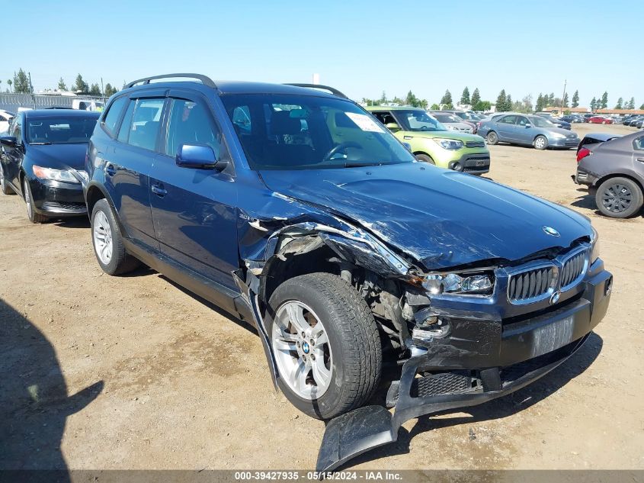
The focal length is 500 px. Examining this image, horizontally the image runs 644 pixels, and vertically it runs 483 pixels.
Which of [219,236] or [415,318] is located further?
[219,236]

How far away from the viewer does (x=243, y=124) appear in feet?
11.7

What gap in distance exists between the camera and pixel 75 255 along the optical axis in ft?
20.2

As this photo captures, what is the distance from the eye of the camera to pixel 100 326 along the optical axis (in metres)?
4.23

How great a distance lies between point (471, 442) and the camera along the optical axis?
2797 millimetres

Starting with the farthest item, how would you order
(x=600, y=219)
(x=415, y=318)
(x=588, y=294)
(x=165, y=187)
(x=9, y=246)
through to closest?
(x=600, y=219) > (x=9, y=246) > (x=165, y=187) > (x=588, y=294) > (x=415, y=318)

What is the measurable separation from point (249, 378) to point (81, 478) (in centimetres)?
118

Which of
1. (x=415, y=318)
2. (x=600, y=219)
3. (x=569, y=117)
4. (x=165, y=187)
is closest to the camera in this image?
(x=415, y=318)

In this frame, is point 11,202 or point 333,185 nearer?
point 333,185

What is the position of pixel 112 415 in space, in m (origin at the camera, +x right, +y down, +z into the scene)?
(-1.26, 1.04, 3.03)

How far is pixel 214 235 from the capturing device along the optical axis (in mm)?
3453

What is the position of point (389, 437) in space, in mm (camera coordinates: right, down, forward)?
(327, 956, 2461)

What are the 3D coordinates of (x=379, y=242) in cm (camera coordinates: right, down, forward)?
(29, 0, 254)

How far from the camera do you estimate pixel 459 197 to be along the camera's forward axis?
313 centimetres

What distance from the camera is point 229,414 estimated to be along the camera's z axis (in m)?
3.03

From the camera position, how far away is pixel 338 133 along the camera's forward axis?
4008 millimetres

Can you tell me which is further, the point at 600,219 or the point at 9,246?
the point at 600,219

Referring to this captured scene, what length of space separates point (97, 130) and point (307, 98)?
261 cm

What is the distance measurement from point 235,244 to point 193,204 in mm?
540

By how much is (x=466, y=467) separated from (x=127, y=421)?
1.93 meters

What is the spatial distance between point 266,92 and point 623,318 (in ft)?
11.9

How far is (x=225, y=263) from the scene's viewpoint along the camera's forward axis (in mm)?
3438

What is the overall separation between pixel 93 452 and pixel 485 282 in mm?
2245
